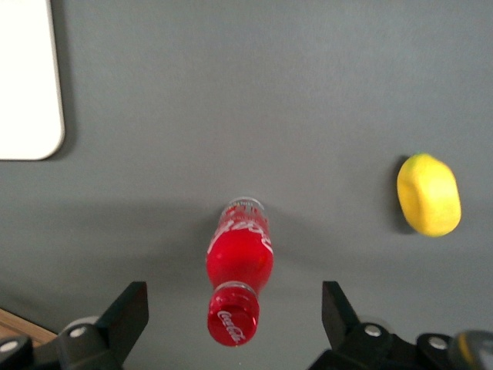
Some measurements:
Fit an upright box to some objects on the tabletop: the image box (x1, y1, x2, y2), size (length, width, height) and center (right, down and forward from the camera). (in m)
red coca-cola bottle: [206, 197, 273, 346]; [0.042, 0.038, 0.183]; [-0.004, 0.045, 0.235] m
yellow lemon: [397, 153, 461, 237]; [0.078, 0.042, 0.050]; [0.176, 0.009, 0.295] m

